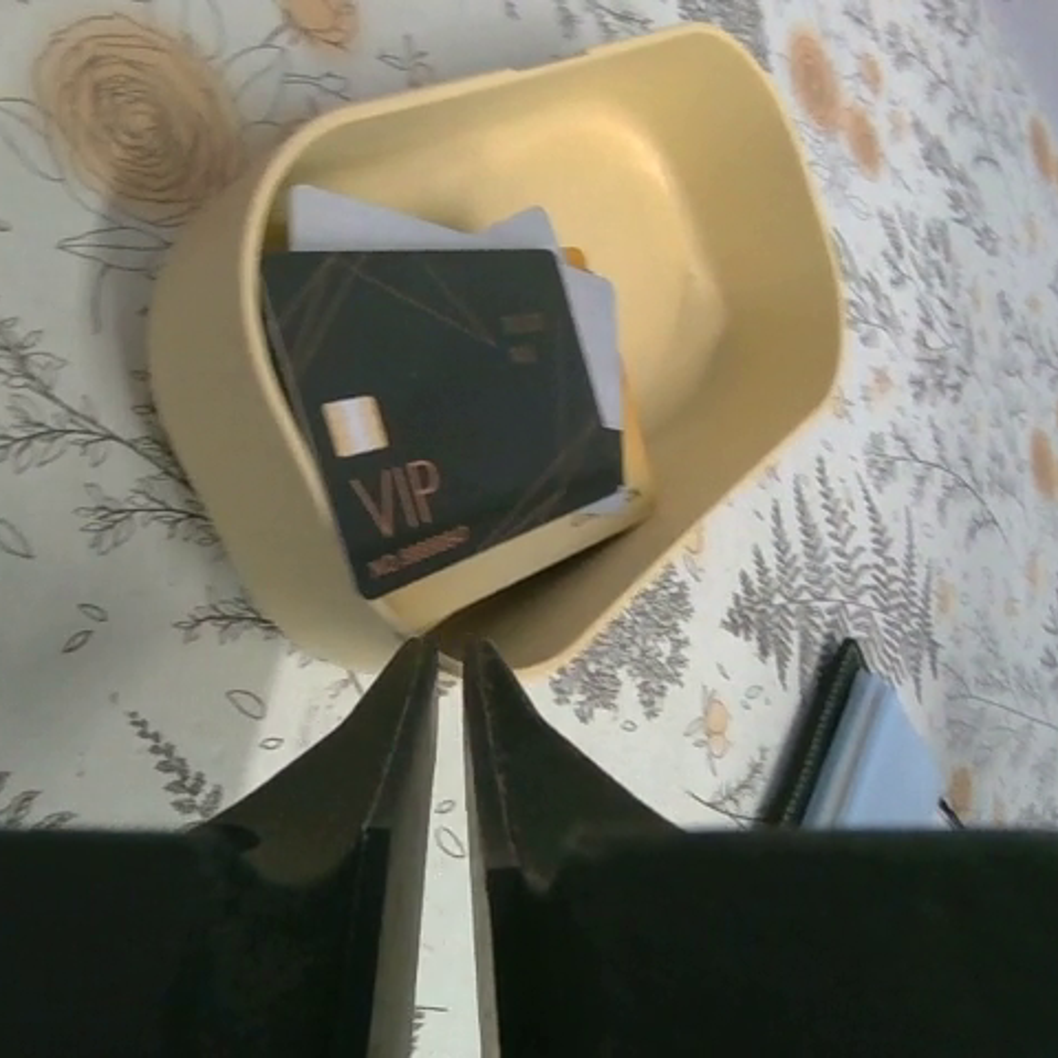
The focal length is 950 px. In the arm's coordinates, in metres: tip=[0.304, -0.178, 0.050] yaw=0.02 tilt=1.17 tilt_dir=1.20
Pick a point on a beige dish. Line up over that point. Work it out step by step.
Beige dish: at (633, 137)
Going straight down, the gripper lands at: (292, 661)
Error right in the image ≈ 0.096 m
Error up in the image ≈ 0.143 m
Image right, in the arm's axes = (cos(yaw), sin(yaw)) = (cos(0.02), sin(0.02)) = (1.000, 0.020)
Image up, in the arm's axes = (-sin(yaw), cos(yaw)) = (-0.020, 1.000)
Move = error right × image right + error up × image up = 0.096 × (1.000, 0.020) + 0.143 × (-0.020, 1.000) = (0.093, 0.145) m
Goal = tip + move = (0.304, -0.178) + (0.093, 0.145) = (0.397, -0.033) m
Length of the move = √(0.093² + 0.145²) = 0.172 m
Already lined up (within 0.02 m)? 0.172 ≥ 0.02, so no
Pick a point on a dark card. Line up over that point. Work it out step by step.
Dark card: at (424, 336)
Going straight down, the gripper lands at: (292, 661)
Error right in the image ≈ 0.005 m
Error up in the image ≈ 0.057 m
Image right, in the arm's axes = (cos(yaw), sin(yaw)) = (cos(0.02), sin(0.02)) = (1.000, 0.020)
Image up, in the arm's axes = (-sin(yaw), cos(yaw)) = (-0.020, 1.000)
Move = error right × image right + error up × image up = 0.005 × (1.000, 0.020) + 0.057 × (-0.020, 1.000) = (0.004, 0.057) m
Goal = tip + move = (0.304, -0.178) + (0.004, 0.057) = (0.308, -0.121) m
Length of the move = √(0.004² + 0.057²) = 0.057 m
Already lined up (within 0.02 m)? 0.057 ≥ 0.02, so no
